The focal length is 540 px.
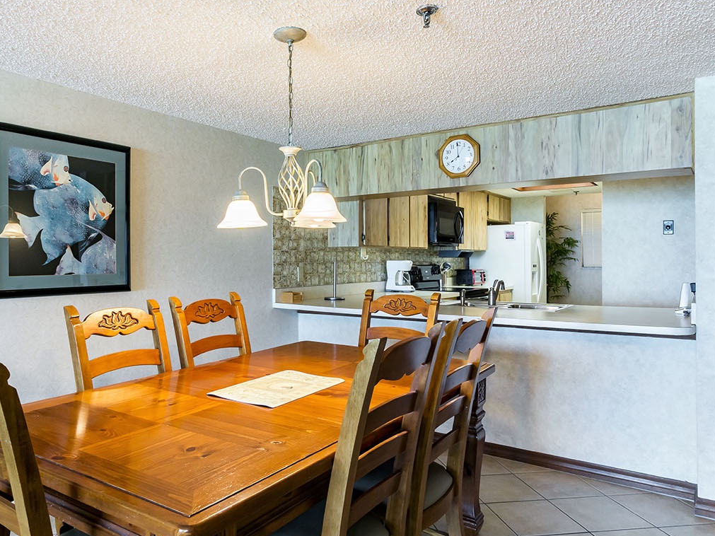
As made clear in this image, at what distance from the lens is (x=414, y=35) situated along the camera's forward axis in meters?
2.08

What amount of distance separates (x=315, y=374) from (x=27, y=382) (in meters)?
1.46

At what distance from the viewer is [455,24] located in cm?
199

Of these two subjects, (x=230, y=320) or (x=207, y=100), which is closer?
(x=207, y=100)

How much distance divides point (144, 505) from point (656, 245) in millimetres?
4346

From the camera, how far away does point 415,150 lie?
3.67 metres

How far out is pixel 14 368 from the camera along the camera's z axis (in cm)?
244

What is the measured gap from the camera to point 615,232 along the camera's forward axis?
14.7ft

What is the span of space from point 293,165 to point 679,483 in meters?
2.51

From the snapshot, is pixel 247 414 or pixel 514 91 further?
pixel 514 91

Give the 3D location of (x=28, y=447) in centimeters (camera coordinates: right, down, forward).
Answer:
(-65, 36, 102)

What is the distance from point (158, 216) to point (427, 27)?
1906 millimetres

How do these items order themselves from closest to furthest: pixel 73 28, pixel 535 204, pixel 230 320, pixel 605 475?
pixel 73 28 → pixel 605 475 → pixel 230 320 → pixel 535 204

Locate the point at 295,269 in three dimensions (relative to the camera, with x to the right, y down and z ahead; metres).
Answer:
(-0.50, 0.01, 4.20)

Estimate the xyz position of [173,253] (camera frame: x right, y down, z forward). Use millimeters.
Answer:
(-1123, -89, 3191)

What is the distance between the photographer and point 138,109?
2968mm

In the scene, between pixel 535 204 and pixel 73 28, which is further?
pixel 535 204

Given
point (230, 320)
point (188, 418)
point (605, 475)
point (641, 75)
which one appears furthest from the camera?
point (230, 320)

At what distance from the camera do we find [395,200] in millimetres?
4943

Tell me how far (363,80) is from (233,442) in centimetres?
187

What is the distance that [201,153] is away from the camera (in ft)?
11.1

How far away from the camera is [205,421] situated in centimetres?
151

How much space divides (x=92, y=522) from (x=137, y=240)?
2.08 m
